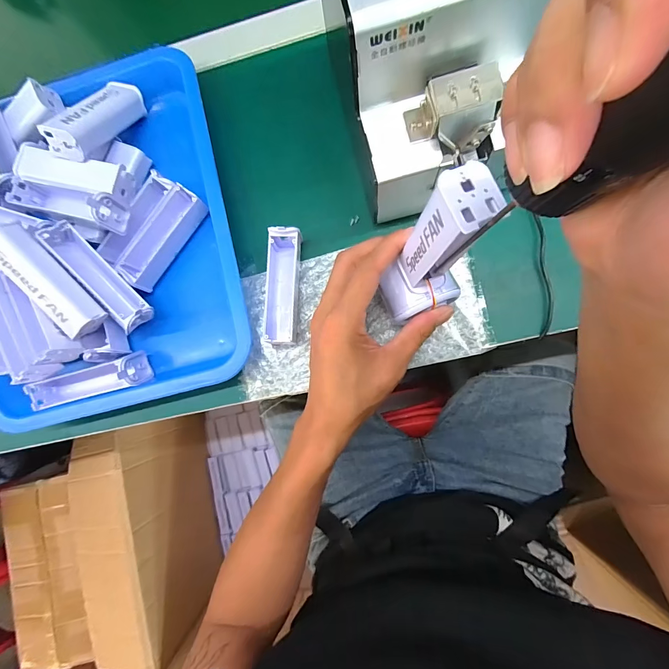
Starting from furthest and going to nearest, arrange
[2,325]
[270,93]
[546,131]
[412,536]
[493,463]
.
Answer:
1. [493,463]
2. [412,536]
3. [270,93]
4. [2,325]
5. [546,131]

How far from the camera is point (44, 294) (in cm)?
27.7

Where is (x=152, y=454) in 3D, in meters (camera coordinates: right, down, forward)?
(-0.391, 0.258, 0.733)

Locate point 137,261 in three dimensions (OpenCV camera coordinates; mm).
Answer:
(-186, -70, 323)

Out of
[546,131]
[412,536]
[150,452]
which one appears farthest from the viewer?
[150,452]

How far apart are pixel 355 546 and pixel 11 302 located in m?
0.43

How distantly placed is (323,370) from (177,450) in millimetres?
704

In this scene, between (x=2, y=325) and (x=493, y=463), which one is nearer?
(x=2, y=325)

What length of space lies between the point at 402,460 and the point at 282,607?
217mm

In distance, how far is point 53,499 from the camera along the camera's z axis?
73.0 centimetres

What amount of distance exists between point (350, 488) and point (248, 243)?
0.33 metres

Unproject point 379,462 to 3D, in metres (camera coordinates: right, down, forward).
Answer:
(0.060, 0.172, 0.457)

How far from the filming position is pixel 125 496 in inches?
25.92

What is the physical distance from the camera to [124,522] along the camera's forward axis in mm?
643

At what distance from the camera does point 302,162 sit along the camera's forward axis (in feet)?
1.14

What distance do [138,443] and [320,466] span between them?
598mm

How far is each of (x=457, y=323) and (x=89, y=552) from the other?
892 mm

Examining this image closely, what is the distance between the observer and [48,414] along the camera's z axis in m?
0.30

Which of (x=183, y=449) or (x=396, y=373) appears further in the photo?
(x=183, y=449)

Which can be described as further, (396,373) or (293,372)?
(293,372)

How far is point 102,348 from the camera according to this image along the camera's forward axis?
298 mm

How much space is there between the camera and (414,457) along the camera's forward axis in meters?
0.46

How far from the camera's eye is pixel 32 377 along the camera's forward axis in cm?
29.2
